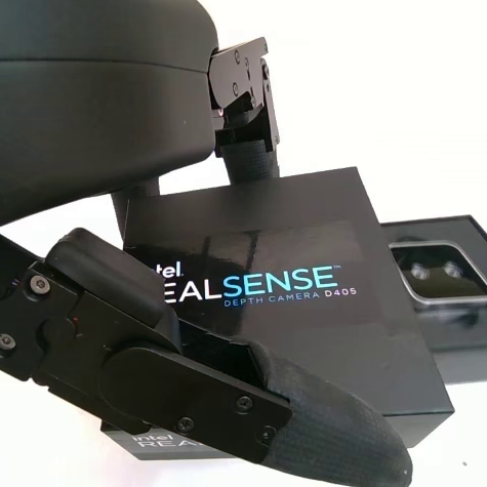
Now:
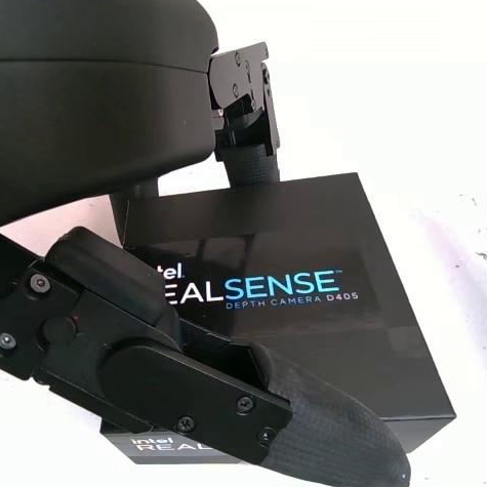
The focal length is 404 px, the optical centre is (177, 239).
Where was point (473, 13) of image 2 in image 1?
out of view
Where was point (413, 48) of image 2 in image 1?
[453, 77]
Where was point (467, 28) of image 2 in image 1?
out of view
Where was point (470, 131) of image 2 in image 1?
out of view
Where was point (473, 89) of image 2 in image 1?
out of view
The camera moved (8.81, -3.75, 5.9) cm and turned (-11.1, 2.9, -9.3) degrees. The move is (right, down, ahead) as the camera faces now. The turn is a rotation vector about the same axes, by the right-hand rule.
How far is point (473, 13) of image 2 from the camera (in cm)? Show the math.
In image 1: out of view, so can't triangulate
Estimated depth ≈ 28.3 cm
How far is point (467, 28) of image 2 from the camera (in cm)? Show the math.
In image 1: out of view, so can't triangulate
Estimated depth ≈ 27.8 cm
